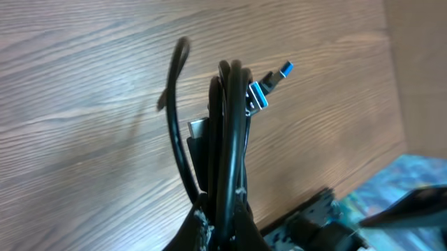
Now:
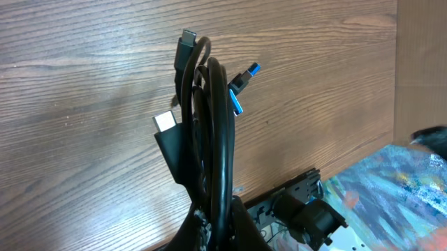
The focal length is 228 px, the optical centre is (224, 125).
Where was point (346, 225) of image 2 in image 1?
[366, 246]
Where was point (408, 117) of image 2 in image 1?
[418, 125]
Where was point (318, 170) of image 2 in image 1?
[331, 189]
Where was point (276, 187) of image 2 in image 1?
[290, 211]
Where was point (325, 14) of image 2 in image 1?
[316, 38]
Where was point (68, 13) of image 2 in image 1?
[77, 70]
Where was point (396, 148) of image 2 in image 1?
[412, 157]
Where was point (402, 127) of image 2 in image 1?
[414, 135]
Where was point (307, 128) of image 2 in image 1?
[314, 148]
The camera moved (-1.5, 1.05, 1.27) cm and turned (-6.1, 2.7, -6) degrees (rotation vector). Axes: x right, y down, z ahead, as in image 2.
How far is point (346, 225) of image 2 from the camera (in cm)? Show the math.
In image 1: (366, 246)
Lens distortion: small
Without the rotation = (366, 246) rotated by (6.1, -2.7, 6) degrees = (334, 226)
Shift in x = 334 - 346 = -12 px
Pixels from centre = 334 - 224 = 110 px
Depth = (focal length × move right - pixels from centre × move ahead) / shift = (228 × (-1.5) - 110 × 1.27) / (-12) = (-342 - 139.7) / (-12) = -481.7 / (-12) = 40.1 cm
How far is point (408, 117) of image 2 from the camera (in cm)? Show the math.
In image 1: (418, 125)
Lens distortion: small
Without the rotation = (418, 125) rotated by (6.1, -2.7, 6) degrees = (401, 120)
Shift in x = 401 - 408 = -7 px, too small to triangulate
Depth by eye ≈ 75.2 cm
